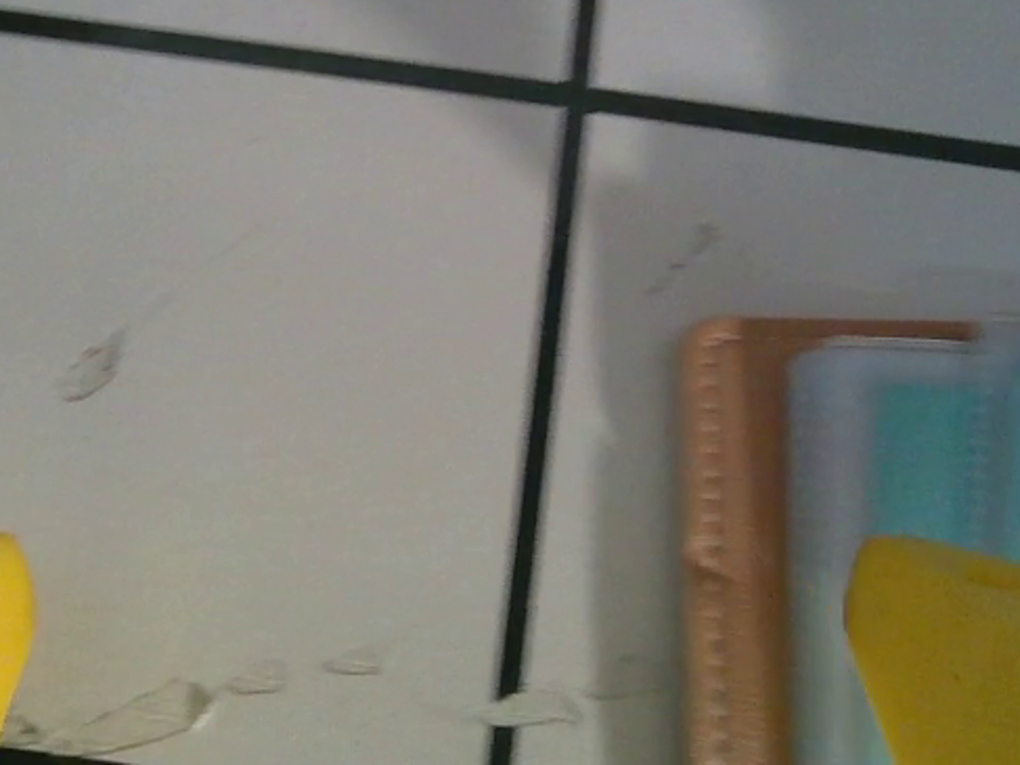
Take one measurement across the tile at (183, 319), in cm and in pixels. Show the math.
Actual span ≈ 8.7 cm
Edges: (133, 696), (218, 66)
Span in pixels = sqrt((218 - 133)^2 + (696 - 66)^2) = 636 px
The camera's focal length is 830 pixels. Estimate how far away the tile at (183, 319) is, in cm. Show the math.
Depth = focal length * actual span / span in pixels = 830 * 8.7 / 636 = 11.4 cm
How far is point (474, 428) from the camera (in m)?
0.114
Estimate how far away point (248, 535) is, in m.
0.112
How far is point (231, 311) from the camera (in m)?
0.116
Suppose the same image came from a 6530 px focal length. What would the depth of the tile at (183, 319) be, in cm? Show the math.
Depth = focal length * actual span / span in pixels = 6530 * 8.7 / 636 = 89.3 cm
